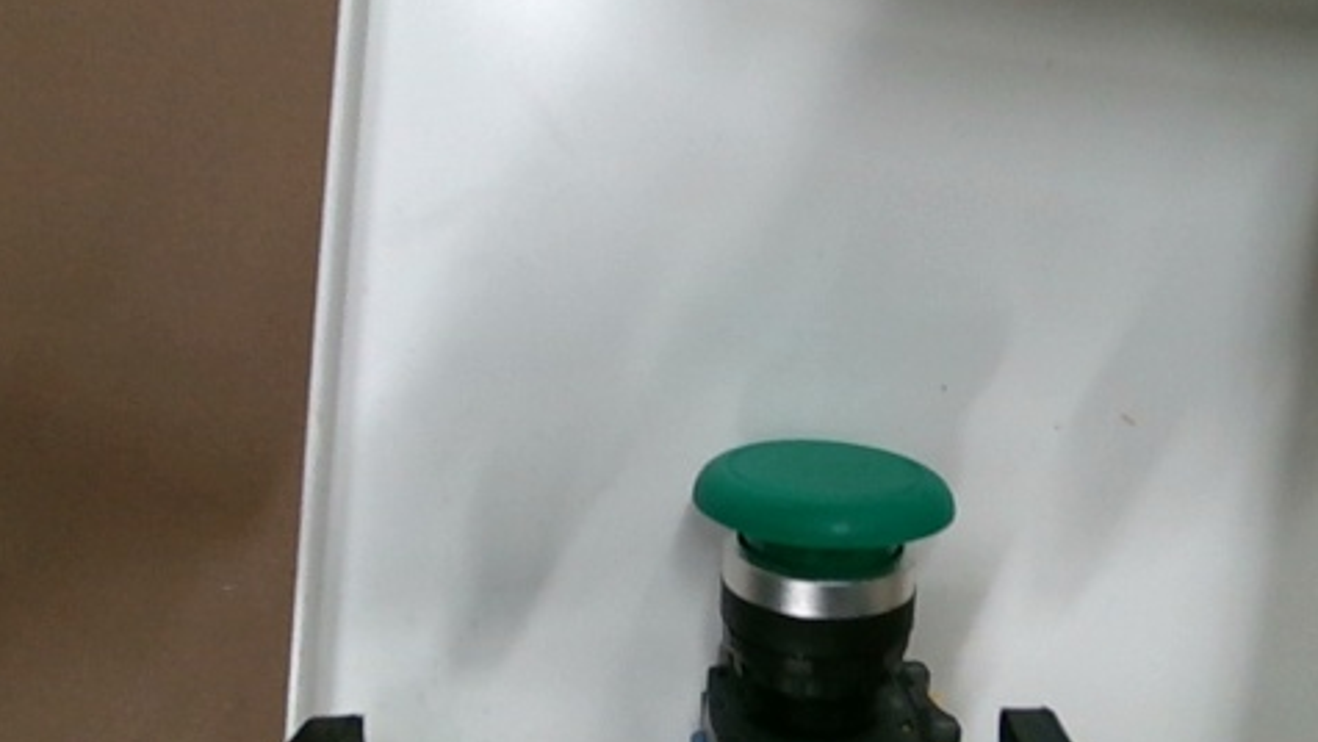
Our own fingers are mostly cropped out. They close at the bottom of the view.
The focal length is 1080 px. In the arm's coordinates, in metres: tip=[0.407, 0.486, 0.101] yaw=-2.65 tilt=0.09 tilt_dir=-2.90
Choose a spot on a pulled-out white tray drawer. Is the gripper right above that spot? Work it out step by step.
Pulled-out white tray drawer: at (555, 228)
Spot straight below the gripper: (683, 732)
Offset right in the image ≈ -0.018 m
Offset up in the image ≈ 0.077 m
Image right, in the arm's axes = (cos(yaw), sin(yaw)) = (cos(-2.65), sin(-2.65)) = (-0.882, -0.472)
Image up, in the arm's axes = (-sin(yaw), cos(yaw)) = (0.472, -0.882)
Move = offset right × image right + offset up × image up = -0.018 × (-0.882, -0.472) + 0.077 × (0.472, -0.882) = (0.052, -0.059) m
New position = tip + move = (0.407, 0.486) + (0.052, -0.059) = (0.459, 0.427) m
Length of the move = √(0.052² + (-0.059)²) = 0.079 m
Lined up (within 0.02 m)? 0.079 ≥ 0.02, so no
